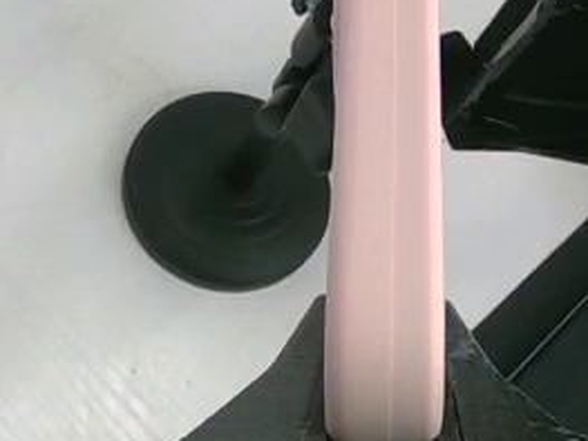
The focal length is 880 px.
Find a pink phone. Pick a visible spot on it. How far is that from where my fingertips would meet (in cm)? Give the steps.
Where the fingertips would meet: pixel (388, 316), depth ≈ 14.9 cm
Pink phone: pixel (385, 218), depth ≈ 9.5 cm
Forward = object depth - fingertip depth = 9.5 - 14.9 = -5.4 cm
Right of the fingertips ≈ 0.0 cm
Down from the fingertips ≈ -1.7 cm
Straight-line distance = √(forward² + right² + down²) = √((-5.4)² + 0.0² + (-1.7)²) = 5.7 cm
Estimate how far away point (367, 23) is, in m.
0.104
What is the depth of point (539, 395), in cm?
51.5
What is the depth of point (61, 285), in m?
0.426
